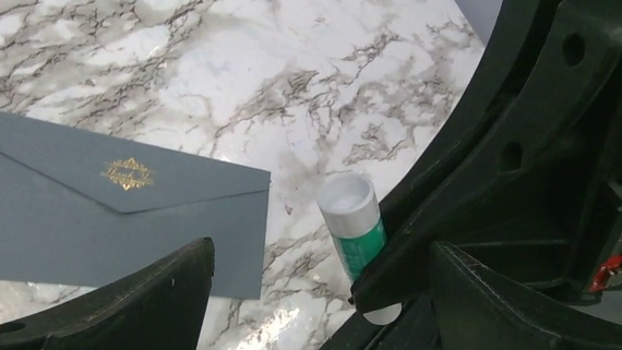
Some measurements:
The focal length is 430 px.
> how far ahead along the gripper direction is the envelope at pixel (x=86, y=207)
~10.1 cm
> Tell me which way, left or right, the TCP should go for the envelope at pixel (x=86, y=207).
left
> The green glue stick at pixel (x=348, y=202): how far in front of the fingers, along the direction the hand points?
~0.8 cm
